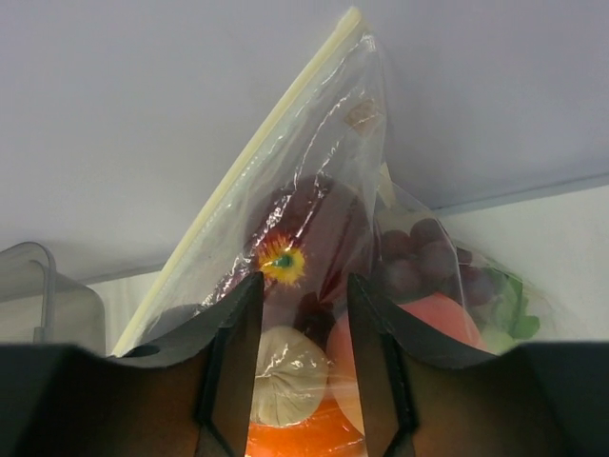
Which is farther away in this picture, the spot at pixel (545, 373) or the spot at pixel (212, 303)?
spot at pixel (212, 303)
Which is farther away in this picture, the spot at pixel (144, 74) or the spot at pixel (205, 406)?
spot at pixel (144, 74)
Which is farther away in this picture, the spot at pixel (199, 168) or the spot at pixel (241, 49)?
spot at pixel (199, 168)
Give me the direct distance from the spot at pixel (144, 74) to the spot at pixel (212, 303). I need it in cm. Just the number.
11.2
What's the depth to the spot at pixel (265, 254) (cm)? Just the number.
17.6
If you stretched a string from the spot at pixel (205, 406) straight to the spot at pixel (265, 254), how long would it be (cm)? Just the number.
11.0
